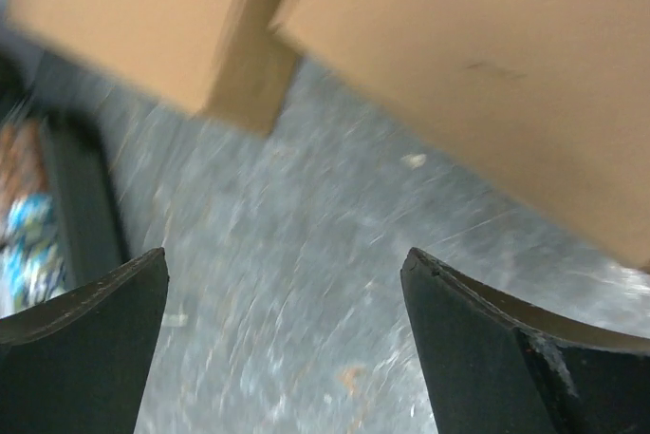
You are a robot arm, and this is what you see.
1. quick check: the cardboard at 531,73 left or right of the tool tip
right
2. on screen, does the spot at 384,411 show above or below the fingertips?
below
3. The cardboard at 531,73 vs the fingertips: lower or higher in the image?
higher
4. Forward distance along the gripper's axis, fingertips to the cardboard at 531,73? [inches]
about 1.7 in
